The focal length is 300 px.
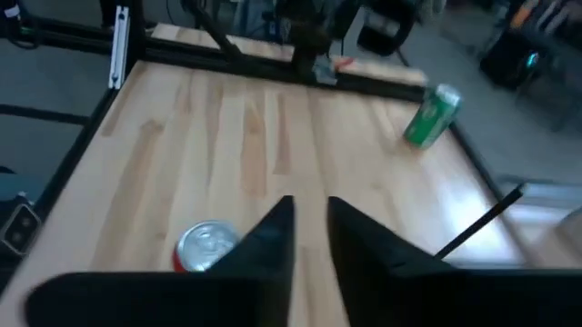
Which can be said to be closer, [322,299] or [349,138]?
[322,299]

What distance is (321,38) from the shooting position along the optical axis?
616 mm

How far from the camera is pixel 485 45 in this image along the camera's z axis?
3.604 metres

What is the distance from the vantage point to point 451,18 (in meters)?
4.111

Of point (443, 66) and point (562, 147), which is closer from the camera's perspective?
point (562, 147)

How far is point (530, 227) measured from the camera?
323mm

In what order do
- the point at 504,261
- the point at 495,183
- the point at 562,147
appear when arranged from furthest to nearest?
the point at 562,147 → the point at 495,183 → the point at 504,261

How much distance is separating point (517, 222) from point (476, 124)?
2.445m

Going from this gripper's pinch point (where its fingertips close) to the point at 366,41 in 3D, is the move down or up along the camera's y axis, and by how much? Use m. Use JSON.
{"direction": "up", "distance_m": 0.141}

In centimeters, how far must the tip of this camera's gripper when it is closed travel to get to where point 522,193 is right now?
31.3

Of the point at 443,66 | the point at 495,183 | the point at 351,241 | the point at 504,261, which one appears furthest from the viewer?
the point at 443,66

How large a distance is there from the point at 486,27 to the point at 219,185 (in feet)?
16.271

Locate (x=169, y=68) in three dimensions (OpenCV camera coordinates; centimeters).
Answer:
(-25.5, -19.5, 62.5)

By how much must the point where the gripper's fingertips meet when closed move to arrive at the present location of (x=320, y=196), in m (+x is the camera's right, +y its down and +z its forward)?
(0.039, 0.040, 0.367)

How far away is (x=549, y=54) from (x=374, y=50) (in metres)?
3.414

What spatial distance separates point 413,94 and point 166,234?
0.665 meters

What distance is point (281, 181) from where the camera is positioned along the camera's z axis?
481 mm

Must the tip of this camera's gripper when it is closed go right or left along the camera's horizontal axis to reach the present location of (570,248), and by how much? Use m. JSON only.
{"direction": "right", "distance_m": 0.288}

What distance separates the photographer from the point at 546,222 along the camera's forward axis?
0.332m

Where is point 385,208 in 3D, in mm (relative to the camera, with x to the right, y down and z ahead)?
(159, 80, 490)

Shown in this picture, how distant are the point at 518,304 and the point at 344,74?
2.430 feet

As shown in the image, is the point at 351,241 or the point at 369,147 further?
the point at 369,147

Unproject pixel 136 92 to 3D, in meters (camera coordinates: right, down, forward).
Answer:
(-0.286, -0.128, 0.550)

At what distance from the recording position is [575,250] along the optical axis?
1.010 ft

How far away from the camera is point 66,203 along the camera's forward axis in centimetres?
37.2

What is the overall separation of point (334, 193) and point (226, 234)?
257 millimetres

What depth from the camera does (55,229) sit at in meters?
0.347
